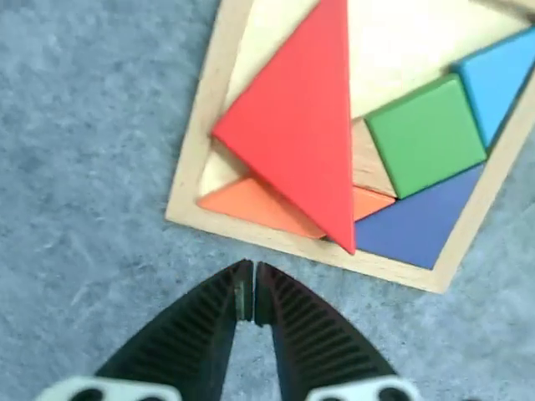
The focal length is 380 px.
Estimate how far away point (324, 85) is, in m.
0.14
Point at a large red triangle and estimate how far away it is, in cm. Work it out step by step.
Pixel: (297, 138)
Edge pixels: (212, 131), (351, 126)
Size in pixels = sqrt((351 - 212)**2 + (131 - 126)**2) = 139 px
Actual size ~ 5.2 cm
Distance from the camera = focal length * actual size / size in pixels = 380 * 5.2 / 139 = 14.2 cm
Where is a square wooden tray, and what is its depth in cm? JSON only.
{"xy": [193, 210], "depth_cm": 15.2}
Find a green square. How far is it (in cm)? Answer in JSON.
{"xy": [426, 134], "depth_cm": 14.2}
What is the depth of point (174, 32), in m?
0.14
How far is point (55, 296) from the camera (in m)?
0.17
